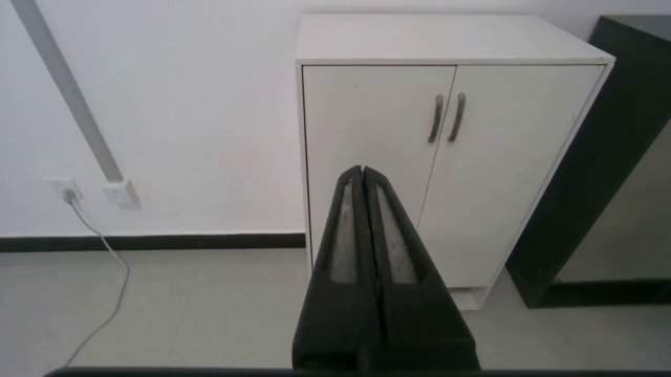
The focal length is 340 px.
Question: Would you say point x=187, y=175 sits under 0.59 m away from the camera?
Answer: Nope

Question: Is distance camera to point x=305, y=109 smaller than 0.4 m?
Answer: Nope

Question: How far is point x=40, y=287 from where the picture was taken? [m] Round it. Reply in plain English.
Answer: Estimated at 1.16 m.

